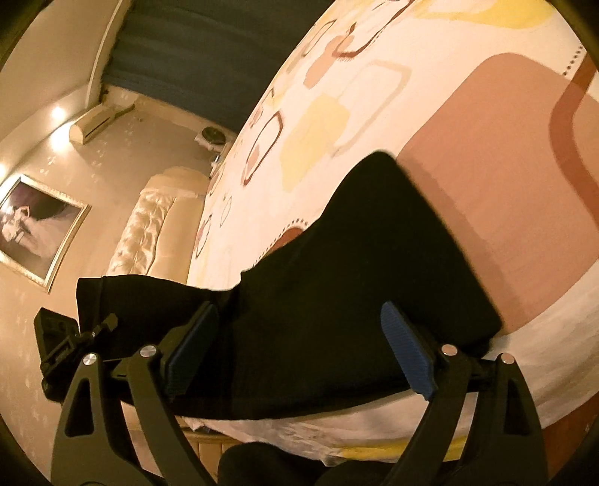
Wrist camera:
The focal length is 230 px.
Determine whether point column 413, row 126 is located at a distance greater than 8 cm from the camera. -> Yes.
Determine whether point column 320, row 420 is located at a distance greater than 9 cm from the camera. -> Yes.
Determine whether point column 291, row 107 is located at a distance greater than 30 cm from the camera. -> Yes.
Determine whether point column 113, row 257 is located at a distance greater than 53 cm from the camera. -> Yes.
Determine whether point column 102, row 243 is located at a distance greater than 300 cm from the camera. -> No.
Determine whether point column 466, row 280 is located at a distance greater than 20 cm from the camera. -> No.
